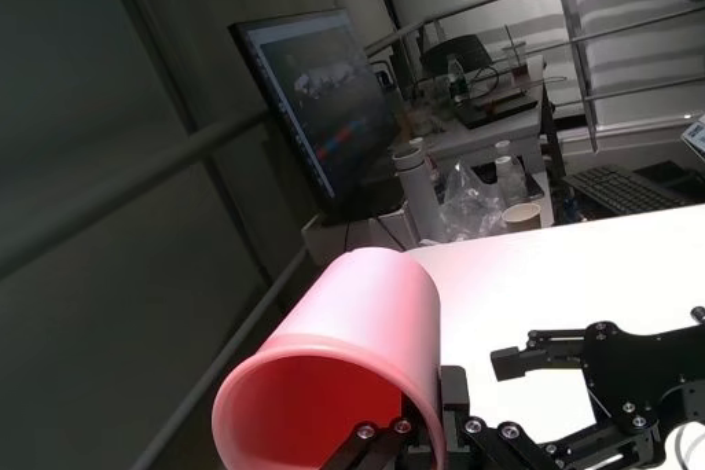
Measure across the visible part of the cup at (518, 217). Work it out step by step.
Real span ≈ 6.9 cm
Edge pixels: (503, 220), (540, 214)
Span in the image = √((540 - 503)² + (220 - 214)²) = 37 px
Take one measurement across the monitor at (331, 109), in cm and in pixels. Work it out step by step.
Real span ≈ 37.0 cm
Edge pixels: (285, 16), (364, 174)
Span in the image = √((364 - 285)² + (174 - 16)²) = 177 px
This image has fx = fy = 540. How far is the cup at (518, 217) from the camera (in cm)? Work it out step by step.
Distance = focal length × real span / span in the image = 540 × 6.9 / 37 = 100.7 cm
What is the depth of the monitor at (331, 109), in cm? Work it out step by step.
Distance = focal length × real span / span in the image = 540 × 37.0 / 177 = 112.9 cm
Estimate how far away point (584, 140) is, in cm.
327.9
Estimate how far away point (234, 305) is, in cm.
132.0
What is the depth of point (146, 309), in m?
1.055
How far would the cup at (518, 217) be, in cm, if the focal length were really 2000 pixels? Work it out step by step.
Distance = focal length × real span / span in the image = 2000 × 6.9 / 37 = 373.0 cm
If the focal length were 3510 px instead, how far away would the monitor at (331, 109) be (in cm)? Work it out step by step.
Distance = focal length × real span / span in the image = 3510 × 37.0 / 177 = 733.7 cm
